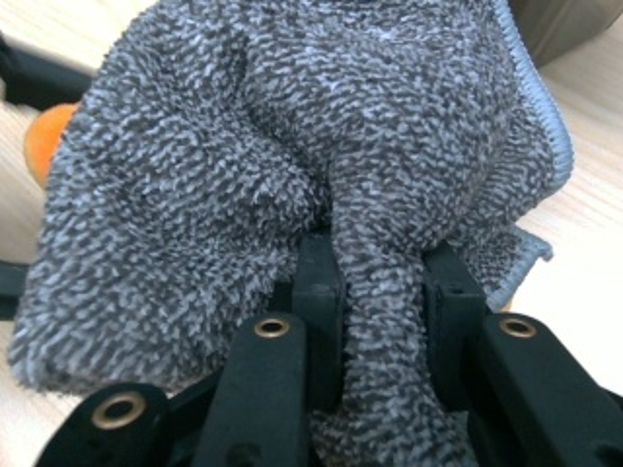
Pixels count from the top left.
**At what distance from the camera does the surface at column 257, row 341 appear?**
65 millimetres.

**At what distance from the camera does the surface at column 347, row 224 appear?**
82 millimetres.

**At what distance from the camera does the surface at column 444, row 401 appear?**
75 millimetres.

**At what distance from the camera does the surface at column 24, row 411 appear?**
175 millimetres.

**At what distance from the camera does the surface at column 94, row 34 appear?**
265 millimetres.

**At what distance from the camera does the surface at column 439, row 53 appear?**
87 millimetres.

